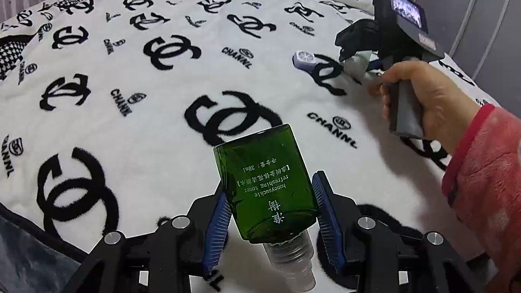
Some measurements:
How far is the dark green bottle at <261, 168> from me, looking through this camera (inches)? Format: JSON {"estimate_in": 3.8}
What gripper opening do I need for the dark green bottle at <261, 168> (inches)? Format: JSON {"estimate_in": 1.4}
